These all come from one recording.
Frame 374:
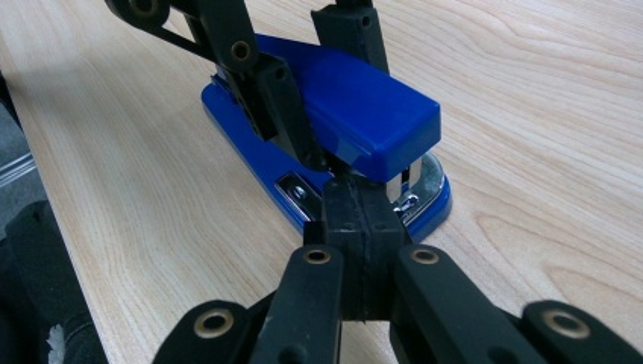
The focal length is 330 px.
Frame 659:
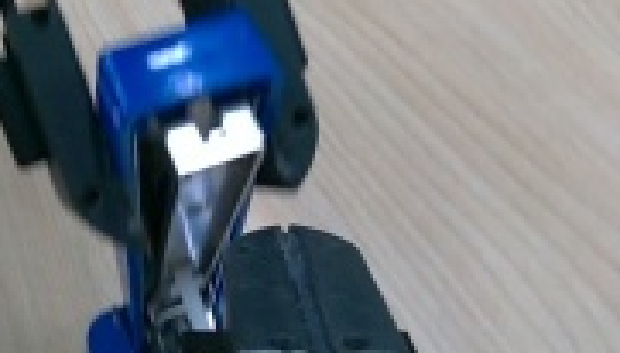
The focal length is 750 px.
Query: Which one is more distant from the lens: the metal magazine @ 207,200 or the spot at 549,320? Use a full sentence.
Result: Of the two, the metal magazine @ 207,200 and the spot at 549,320, the farther is the spot at 549,320.
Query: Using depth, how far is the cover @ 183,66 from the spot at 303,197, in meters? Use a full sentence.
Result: A straight line from the cover @ 183,66 to the spot at 303,197 would be 0.167 meters long.
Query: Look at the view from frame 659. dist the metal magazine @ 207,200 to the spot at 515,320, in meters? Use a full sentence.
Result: The distance of the metal magazine @ 207,200 from the spot at 515,320 is about 0.147 meters.
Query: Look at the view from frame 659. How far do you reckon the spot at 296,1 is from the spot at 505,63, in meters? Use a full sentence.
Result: distance from the spot at 296,1 to the spot at 505,63 is roughly 0.105 meters
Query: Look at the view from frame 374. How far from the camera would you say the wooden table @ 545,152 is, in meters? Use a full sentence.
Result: The distance between the lens and the wooden table @ 545,152 is 0.140 meters.
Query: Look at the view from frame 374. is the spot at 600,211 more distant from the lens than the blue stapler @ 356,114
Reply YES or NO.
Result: YES
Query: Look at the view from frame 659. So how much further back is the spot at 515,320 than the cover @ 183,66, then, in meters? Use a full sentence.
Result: The spot at 515,320 is farther from the camera than the cover @ 183,66 by 0.126 meters.
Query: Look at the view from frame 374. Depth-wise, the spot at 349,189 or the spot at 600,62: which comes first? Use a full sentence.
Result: Measured from the camera, the closer of the spot at 349,189 and the spot at 600,62 is the spot at 349,189.
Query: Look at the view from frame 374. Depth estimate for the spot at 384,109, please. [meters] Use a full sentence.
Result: The distance between the lens and the spot at 384,109 is 0.080 meters.
